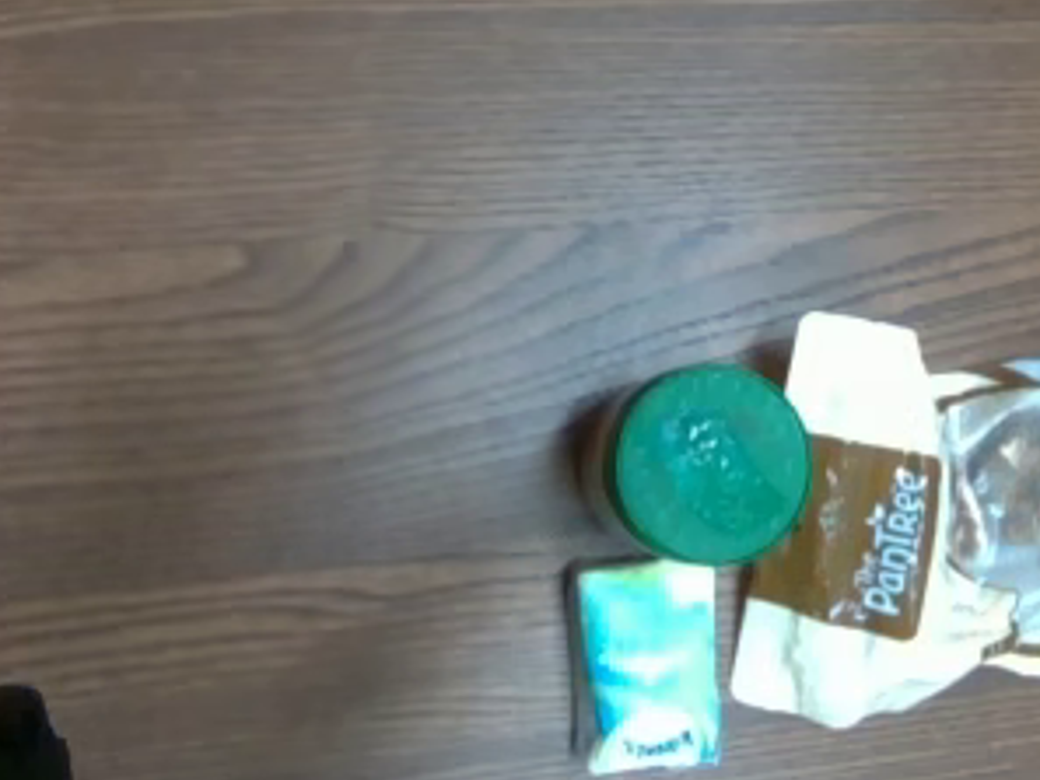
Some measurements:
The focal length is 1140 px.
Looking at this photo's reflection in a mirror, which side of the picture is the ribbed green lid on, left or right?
Left.
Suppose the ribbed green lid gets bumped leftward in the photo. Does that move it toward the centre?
Yes.
